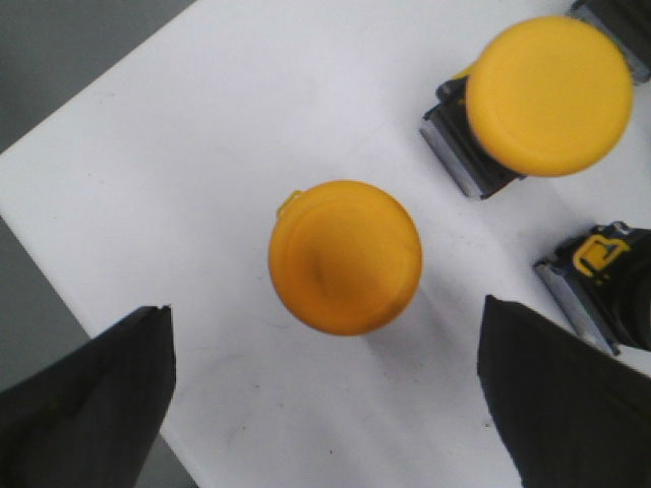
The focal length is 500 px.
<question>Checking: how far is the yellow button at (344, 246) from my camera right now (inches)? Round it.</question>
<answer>5 in.</answer>
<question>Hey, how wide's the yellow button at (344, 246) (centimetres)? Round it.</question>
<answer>4 cm.</answer>
